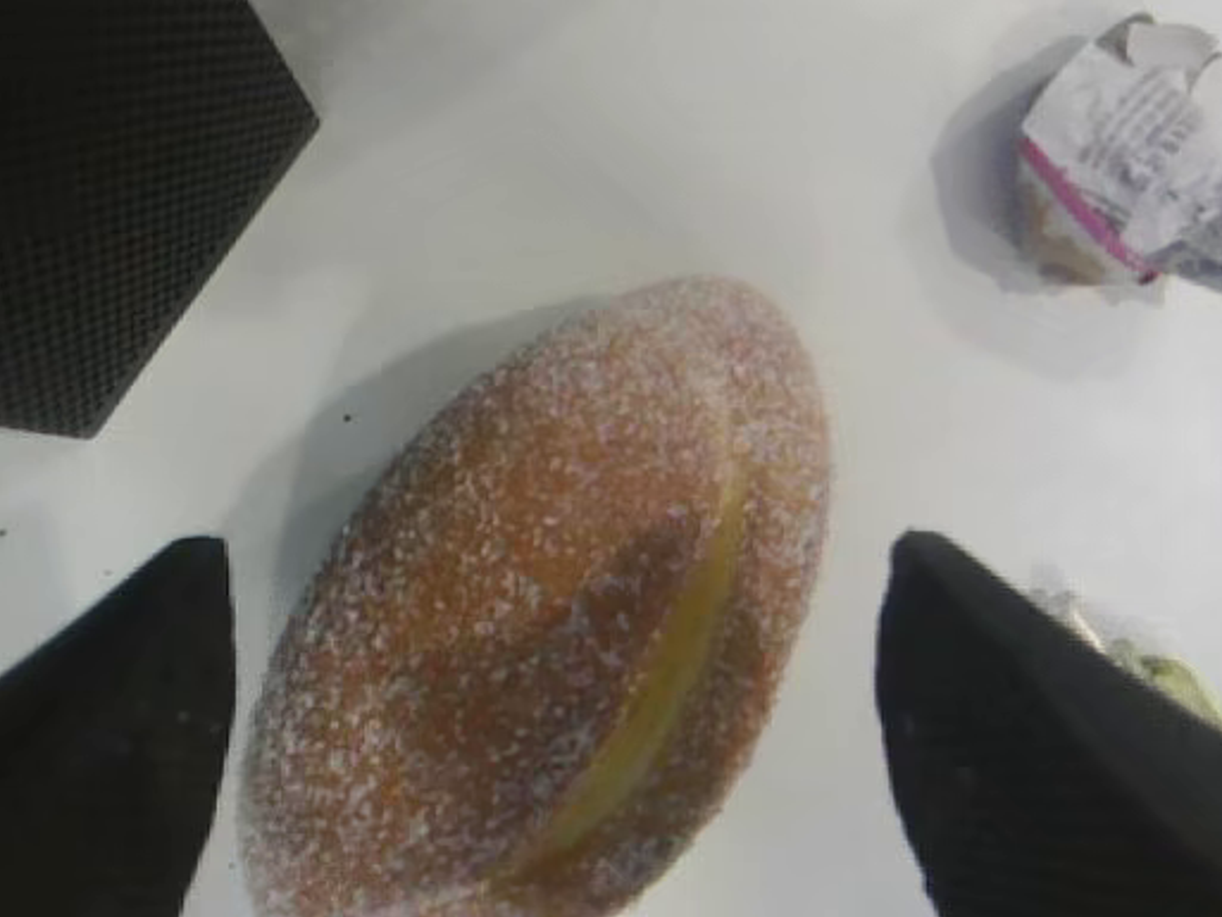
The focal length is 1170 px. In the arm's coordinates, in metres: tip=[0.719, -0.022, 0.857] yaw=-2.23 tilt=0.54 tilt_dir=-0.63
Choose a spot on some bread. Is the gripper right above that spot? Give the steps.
Bread: at (525, 670)
Going straight down, the gripper lands at: (558, 601)
Offset right in the image ≈ -0.004 m
Offset up in the image ≈ -0.008 m
Image right, in the arm's axes = (cos(yaw), sin(yaw)) = (cos(-2.23), sin(-2.23)) = (-0.612, -0.790)
Image up, in the arm's axes = (-sin(yaw), cos(yaw)) = (0.790, -0.612)
Move = offset right * image right + offset up * image up = -0.004 * (-0.612, -0.790) + (-0.008) * (0.790, -0.612) = (-0.004, 0.008) m
Target = tip + move = (0.719, -0.022) + (-0.004, 0.008) = (0.715, -0.014) m
Length of the move = sqrt((-0.004)^2 + 0.008^2) = 0.009 m
Lined up (within 0.02 m)? 0.009 < 0.02, so yes
